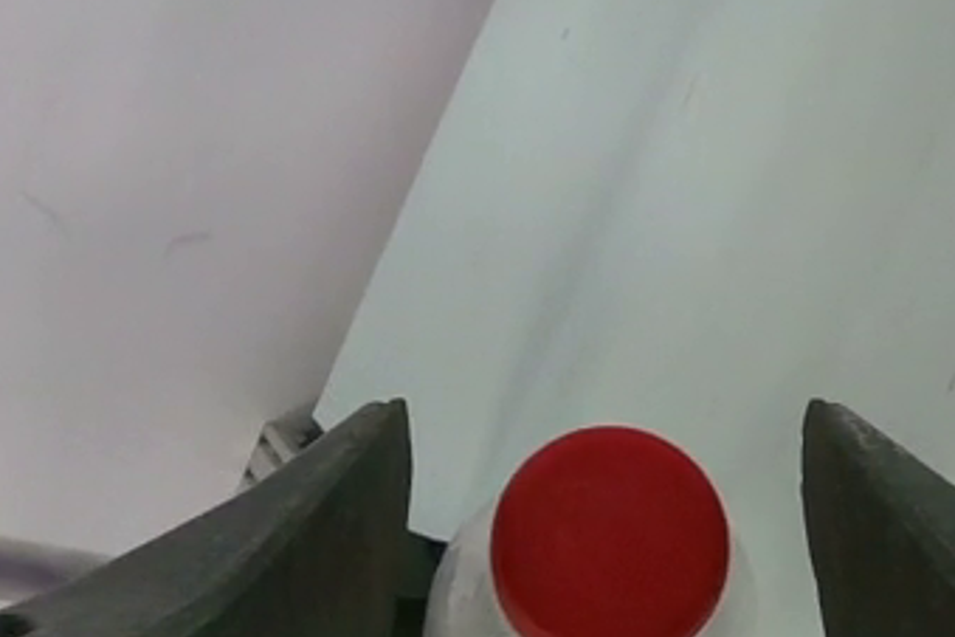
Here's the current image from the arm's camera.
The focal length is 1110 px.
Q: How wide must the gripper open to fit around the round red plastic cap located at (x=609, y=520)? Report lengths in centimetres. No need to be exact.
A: 3 centimetres
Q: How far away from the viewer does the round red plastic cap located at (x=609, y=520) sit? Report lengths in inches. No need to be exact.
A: 6 inches
